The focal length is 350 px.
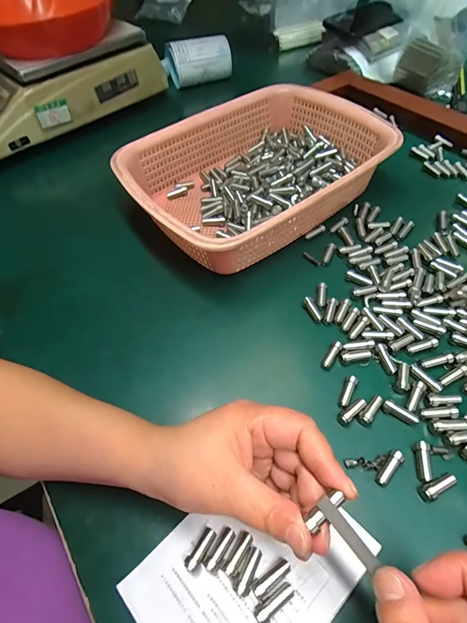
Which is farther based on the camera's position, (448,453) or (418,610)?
(448,453)

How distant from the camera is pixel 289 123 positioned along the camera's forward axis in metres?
0.513

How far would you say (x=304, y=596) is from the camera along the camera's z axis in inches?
8.75

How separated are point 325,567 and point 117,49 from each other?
27.92 inches

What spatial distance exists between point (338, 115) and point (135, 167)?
27.6 cm

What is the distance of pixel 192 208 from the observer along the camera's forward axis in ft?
1.526

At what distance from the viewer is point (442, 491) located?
0.822 ft

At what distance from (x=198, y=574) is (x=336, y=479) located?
0.395 ft

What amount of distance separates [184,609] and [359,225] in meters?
0.390

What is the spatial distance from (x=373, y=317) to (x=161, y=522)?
248 millimetres

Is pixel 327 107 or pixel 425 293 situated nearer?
pixel 425 293

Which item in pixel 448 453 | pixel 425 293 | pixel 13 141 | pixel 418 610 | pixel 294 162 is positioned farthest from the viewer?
pixel 13 141

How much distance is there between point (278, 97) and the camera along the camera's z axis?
1.599ft

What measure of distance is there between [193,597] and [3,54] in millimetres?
667

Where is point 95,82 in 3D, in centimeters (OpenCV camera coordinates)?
(-21.8, -36.2, 56.0)

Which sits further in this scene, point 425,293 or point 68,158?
point 68,158

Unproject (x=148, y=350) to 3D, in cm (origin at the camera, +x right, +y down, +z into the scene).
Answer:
(-8.7, 4.0, 36.1)

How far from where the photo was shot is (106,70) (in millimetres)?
557

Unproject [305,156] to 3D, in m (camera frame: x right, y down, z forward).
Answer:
(0.091, -0.194, 0.445)

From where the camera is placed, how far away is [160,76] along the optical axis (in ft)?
1.952

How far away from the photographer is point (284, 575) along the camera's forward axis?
0.738ft

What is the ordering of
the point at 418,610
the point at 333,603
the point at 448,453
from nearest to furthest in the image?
1. the point at 418,610
2. the point at 333,603
3. the point at 448,453

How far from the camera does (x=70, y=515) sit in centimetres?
25.3
